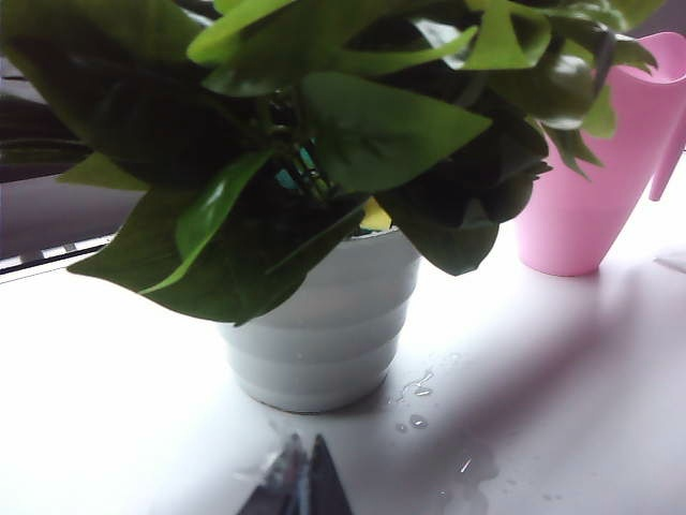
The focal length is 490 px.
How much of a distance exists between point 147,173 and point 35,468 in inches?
8.63

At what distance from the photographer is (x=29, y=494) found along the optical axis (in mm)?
260

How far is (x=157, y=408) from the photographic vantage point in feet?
1.040

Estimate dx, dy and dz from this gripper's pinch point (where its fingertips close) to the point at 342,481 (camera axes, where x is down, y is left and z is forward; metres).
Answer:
(0.086, -0.004, 0.177)

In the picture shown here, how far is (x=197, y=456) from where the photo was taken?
284 millimetres

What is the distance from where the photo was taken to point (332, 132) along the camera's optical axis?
0.420 feet

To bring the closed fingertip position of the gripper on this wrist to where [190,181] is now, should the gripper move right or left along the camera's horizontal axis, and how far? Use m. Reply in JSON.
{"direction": "left", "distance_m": 0.044}

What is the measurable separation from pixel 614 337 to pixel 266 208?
13.62 inches

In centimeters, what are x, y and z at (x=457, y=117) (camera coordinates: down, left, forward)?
(-3.2, -2.4, 11.2)

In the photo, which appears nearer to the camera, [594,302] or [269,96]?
[269,96]

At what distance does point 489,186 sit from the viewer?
16.2 cm

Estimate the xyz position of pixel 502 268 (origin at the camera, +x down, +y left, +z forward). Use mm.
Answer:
(10, -153, 496)

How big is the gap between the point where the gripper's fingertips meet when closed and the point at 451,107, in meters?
0.080

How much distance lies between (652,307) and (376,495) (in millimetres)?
320

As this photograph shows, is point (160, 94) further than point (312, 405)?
No

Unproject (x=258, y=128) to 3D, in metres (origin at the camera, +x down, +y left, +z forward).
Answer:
(-0.043, 0.031, 0.160)

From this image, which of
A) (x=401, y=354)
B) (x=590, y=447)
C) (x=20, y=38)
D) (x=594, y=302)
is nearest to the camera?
(x=20, y=38)

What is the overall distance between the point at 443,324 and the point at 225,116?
29.4 cm

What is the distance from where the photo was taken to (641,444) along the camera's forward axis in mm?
301

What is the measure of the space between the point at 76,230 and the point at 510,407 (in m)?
0.483

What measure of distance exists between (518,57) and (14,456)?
329 millimetres

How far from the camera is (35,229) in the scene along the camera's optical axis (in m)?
0.518

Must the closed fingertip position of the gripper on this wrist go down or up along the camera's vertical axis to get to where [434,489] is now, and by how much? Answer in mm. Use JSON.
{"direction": "down", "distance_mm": 89}

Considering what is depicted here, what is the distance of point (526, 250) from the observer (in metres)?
0.497

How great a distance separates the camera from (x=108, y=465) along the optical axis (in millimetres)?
278

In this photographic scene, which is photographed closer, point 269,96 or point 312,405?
point 269,96

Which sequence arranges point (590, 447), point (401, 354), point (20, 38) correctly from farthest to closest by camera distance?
point (401, 354) > point (590, 447) > point (20, 38)
